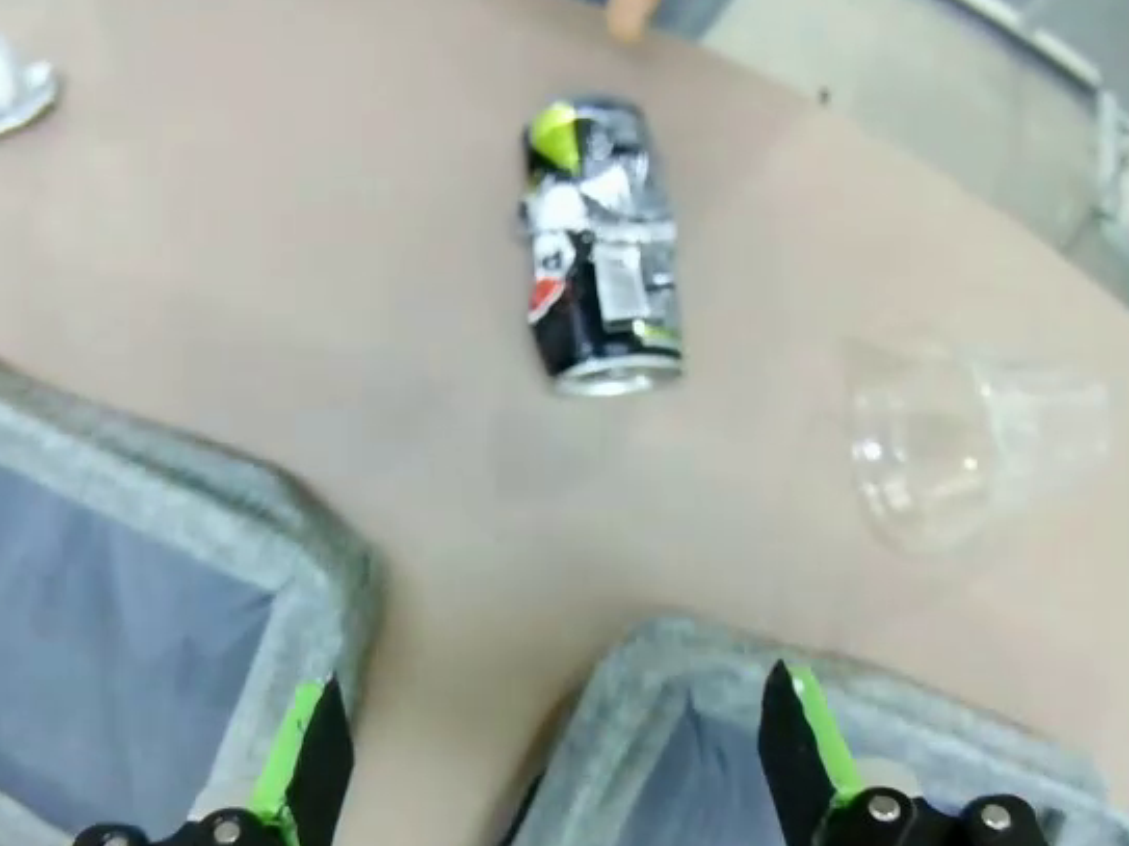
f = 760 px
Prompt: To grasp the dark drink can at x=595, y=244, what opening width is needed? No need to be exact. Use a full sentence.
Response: The breadth of the dark drink can at x=595, y=244 is about 5 centimeters.

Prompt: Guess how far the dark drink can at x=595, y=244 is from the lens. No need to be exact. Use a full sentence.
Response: The dark drink can at x=595, y=244 appears at a camera distance of 27 centimeters.

